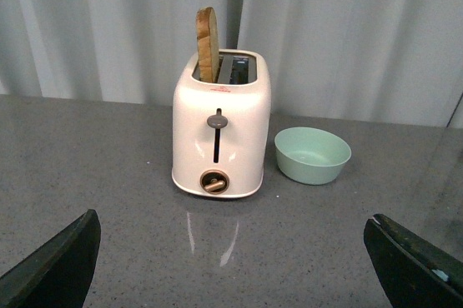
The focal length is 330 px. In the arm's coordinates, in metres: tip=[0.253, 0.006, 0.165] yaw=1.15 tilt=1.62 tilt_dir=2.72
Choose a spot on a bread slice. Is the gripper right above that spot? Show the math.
Bread slice: pixel (208, 46)
Going straight down, the gripper lands: below the picture
Offset right in the picture ≈ 0.004 m
Offset up in the picture ≈ 0.379 m
Picture right, in the arm's axes = (cos(yaw), sin(yaw)) = (cos(1.15), sin(1.15)) = (0.408, 0.913)
Picture up, in the arm's axes = (-sin(yaw), cos(yaw)) = (-0.913, 0.408)
Move = offset right · picture right + offset up · picture up = 0.004 · (0.408, 0.913) + 0.379 · (-0.913, 0.408) = (-0.344, 0.158) m
Target = tip + move = (0.253, 0.006) + (-0.344, 0.158) = (-0.091, 0.164) m
Length of the move = √((-0.344)² + 0.158²) = 0.379 m
Lined up (within 0.02 m)? 0.379 ≥ 0.02, so no
